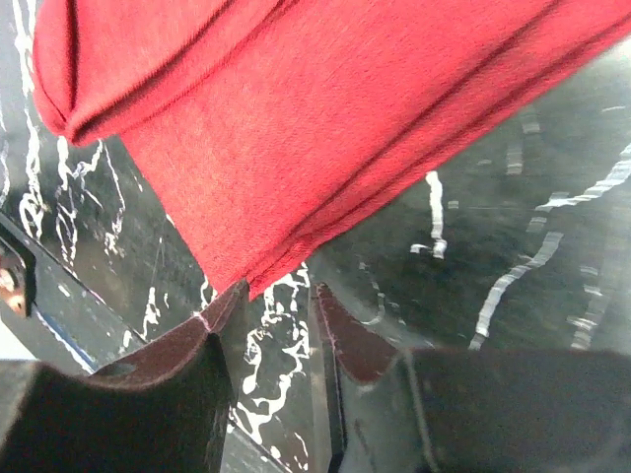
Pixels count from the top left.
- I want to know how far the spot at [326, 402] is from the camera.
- Around 7.9 cm
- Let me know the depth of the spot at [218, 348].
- Around 9.3 cm
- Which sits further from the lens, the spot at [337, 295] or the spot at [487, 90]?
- The spot at [337, 295]
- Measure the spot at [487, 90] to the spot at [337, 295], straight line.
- Around 9.7 cm
